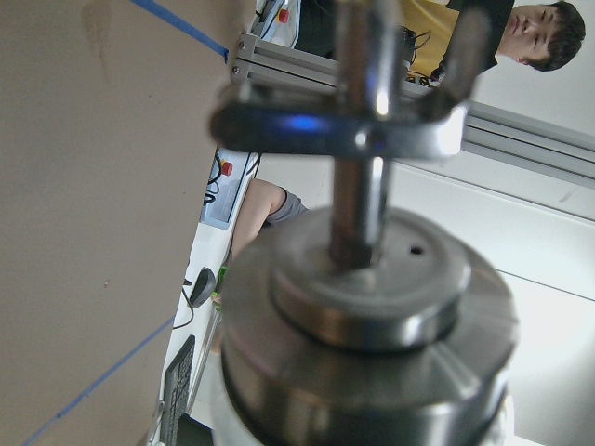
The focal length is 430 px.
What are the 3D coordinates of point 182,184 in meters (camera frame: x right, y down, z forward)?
(-0.148, -0.047, 0.549)

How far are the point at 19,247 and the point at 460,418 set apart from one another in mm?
311

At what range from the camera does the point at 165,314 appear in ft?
2.101

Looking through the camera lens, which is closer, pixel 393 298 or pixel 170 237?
pixel 393 298

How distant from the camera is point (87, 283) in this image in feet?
1.326

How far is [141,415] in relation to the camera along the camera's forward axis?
0.681 m

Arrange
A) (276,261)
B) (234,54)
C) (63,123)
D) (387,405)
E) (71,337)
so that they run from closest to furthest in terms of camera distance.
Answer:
(387,405) < (276,261) < (63,123) < (71,337) < (234,54)

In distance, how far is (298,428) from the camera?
0.099 meters

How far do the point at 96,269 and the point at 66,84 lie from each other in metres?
0.185

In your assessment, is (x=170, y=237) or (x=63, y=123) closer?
(x=63, y=123)

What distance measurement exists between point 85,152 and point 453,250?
30.9 centimetres

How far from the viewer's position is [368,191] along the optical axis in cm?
11.0

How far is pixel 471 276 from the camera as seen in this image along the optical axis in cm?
12.8

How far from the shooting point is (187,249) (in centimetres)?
64.1

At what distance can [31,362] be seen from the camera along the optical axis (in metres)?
0.356

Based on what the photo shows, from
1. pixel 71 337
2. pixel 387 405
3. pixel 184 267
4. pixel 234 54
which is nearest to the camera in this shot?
pixel 387 405

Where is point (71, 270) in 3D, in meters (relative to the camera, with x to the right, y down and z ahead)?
(-0.196, 0.043, 0.371)

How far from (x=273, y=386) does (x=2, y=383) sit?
1.083 feet

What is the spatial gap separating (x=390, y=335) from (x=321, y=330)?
1.7 centimetres

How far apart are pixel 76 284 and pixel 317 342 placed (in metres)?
0.348

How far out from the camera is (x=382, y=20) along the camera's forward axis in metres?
0.098

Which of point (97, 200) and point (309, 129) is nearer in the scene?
point (309, 129)

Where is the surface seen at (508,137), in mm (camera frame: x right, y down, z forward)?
(256, -103, 525)
